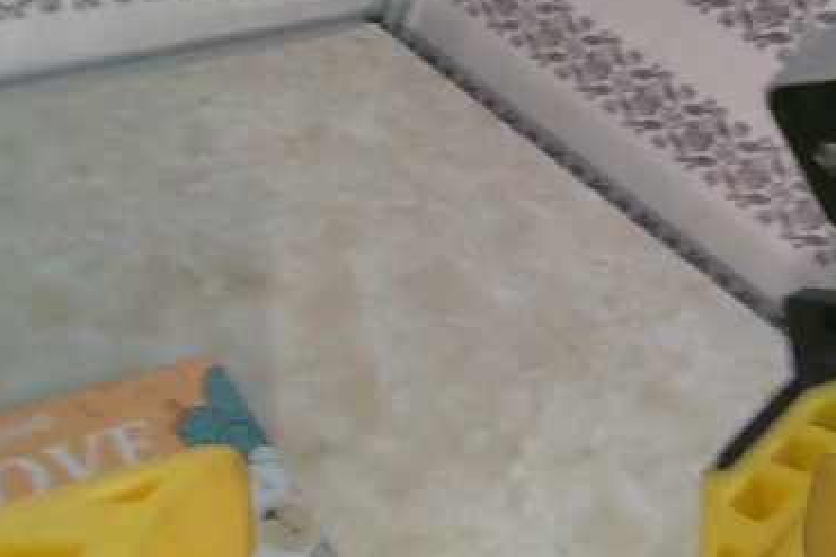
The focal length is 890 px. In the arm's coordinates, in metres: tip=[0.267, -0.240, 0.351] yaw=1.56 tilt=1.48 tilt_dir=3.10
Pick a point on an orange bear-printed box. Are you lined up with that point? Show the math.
Orange bear-printed box: at (48, 445)
Where the gripper would land if lowered straight down: below the picture
Offset right in the picture ≈ -0.107 m
Offset up in the picture ≈ 0.183 m
Picture right, in the arm's axes = (cos(yaw), sin(yaw)) = (cos(1.56), sin(1.56)) = (0.011, 1.000)
Picture up, in the arm's axes = (-sin(yaw), cos(yaw)) = (-1.000, 0.011)
Move = offset right × picture right + offset up × picture up = -0.107 × (0.011, 1.000) + 0.183 × (-1.000, 0.011) = (-0.184, -0.105) m
Goal = tip + move = (0.267, -0.240) + (-0.184, -0.105) = (0.083, -0.345) m
Length of the move = √((-0.184)² + (-0.105)²) = 0.212 m
Lined up (within 0.02 m)? 0.212 ≥ 0.02, so no
